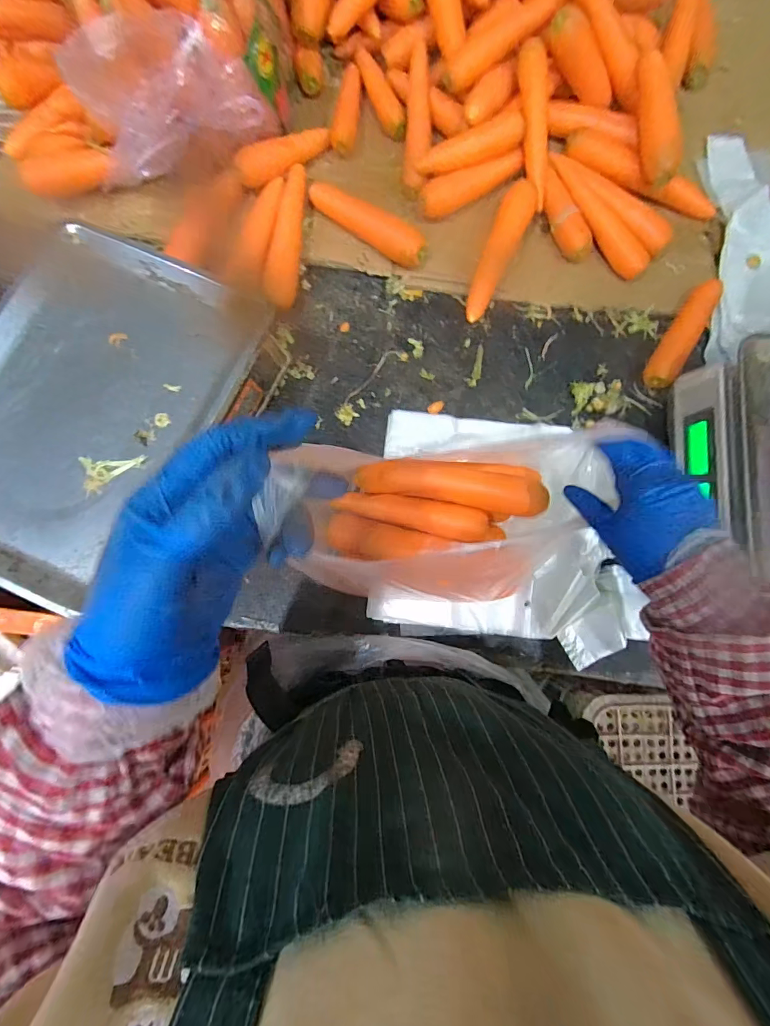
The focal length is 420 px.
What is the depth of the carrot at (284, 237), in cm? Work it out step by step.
Edge pixels: (294, 164), (279, 308)
True span ≈ 17.3 cm
Span in pixels = √((294 - 279)² + (308 - 164)²) = 145 px
Distance from the camera = focal length · true span / span in pixels = 420 · 17.3 / 145 = 50.1 cm
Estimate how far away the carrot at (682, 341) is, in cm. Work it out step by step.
Edge pixels: (717, 278), (650, 389)
True span ≈ 14.9 cm
Span in pixels = √((717 - 650)² + (389 - 278)²) = 130 px
Distance from the camera = focal length · true span / span in pixels = 420 · 14.9 / 130 = 48.1 cm
